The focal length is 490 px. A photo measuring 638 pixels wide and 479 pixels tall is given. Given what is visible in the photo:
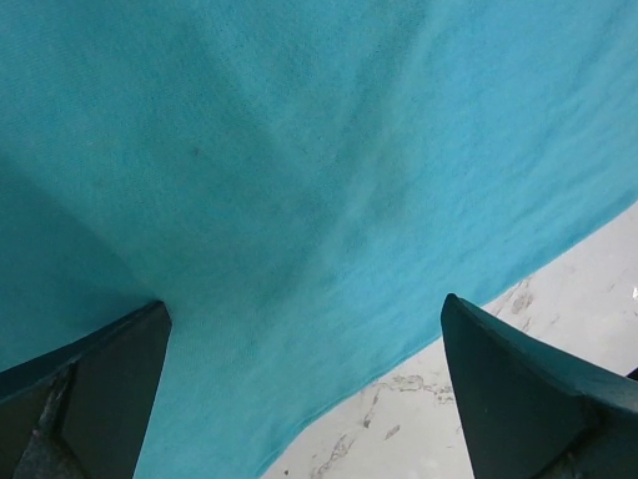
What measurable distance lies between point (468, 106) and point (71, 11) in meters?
0.113

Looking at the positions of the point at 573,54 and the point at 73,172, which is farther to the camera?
the point at 573,54

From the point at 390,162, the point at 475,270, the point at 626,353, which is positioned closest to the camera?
the point at 390,162

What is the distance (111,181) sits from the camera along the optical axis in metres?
0.121

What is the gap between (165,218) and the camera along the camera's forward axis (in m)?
0.132

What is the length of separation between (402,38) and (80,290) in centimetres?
11.2

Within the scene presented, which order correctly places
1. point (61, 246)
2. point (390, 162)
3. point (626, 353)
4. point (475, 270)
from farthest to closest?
point (626, 353) > point (475, 270) > point (390, 162) > point (61, 246)

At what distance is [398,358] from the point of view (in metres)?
0.216

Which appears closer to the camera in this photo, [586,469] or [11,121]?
[586,469]

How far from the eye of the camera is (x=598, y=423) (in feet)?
0.230

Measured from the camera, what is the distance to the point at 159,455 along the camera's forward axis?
0.599ft

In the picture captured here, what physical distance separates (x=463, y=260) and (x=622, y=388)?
0.117m

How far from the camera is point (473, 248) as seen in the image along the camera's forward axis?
19.5 cm

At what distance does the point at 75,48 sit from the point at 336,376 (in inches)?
6.02

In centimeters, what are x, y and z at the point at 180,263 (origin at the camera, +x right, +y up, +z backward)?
(-4.1, -0.7, -14.2)

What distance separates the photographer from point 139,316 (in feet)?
0.417

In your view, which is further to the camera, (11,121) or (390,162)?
(390,162)

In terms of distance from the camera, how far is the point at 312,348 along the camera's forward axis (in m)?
0.188

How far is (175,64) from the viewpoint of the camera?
0.369 feet

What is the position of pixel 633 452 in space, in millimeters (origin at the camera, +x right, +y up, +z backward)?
(40, -27, -63)

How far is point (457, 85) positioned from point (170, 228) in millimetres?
95

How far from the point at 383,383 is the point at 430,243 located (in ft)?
0.257

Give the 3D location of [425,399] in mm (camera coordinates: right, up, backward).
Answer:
(54, -82, -249)
